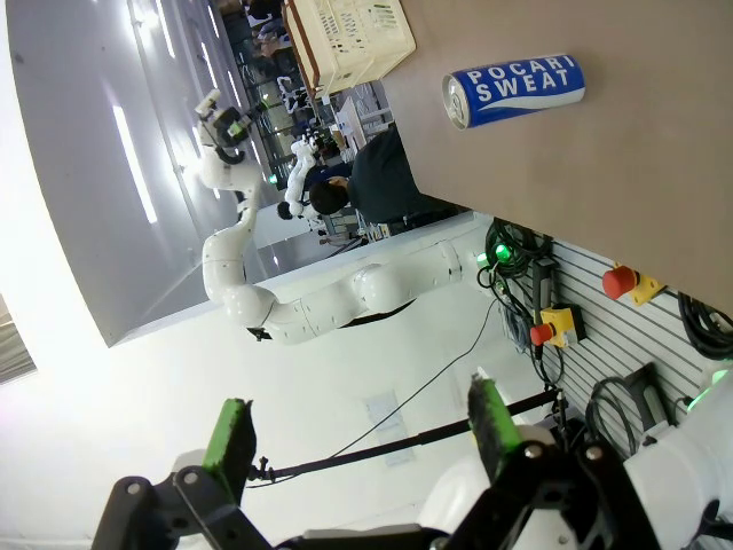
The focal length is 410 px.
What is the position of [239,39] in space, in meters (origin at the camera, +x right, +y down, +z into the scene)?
(-2.148, -4.156, 5.978)

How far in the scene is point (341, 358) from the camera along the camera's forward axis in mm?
2142

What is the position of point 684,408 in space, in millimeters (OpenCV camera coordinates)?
(464, 182, 455)

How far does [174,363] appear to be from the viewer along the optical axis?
204.7 centimetres

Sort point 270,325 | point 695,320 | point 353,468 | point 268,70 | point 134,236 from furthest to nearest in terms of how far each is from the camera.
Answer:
point 268,70 → point 134,236 → point 353,468 → point 270,325 → point 695,320

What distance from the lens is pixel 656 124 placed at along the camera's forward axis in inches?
10.10

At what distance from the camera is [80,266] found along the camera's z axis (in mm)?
1947

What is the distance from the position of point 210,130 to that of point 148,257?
2258 mm

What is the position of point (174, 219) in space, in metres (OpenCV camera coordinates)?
(-1.745, -0.583, 3.471)

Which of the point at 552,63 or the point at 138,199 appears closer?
the point at 552,63

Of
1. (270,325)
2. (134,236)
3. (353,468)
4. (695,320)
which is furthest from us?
(134,236)

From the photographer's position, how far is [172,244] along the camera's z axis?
3296 millimetres

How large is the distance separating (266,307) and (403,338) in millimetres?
1265

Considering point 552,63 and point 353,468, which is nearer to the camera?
point 552,63

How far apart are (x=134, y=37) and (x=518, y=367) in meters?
4.444

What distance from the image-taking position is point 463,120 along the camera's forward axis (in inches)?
13.20

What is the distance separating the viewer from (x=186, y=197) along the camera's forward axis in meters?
3.872

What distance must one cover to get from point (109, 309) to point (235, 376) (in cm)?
89.7

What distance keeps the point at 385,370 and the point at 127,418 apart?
157.1 centimetres

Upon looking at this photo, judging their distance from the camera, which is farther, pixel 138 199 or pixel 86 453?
pixel 138 199

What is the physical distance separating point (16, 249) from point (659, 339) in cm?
270.4

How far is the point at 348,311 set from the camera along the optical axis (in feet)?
3.277

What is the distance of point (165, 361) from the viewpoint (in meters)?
2.038
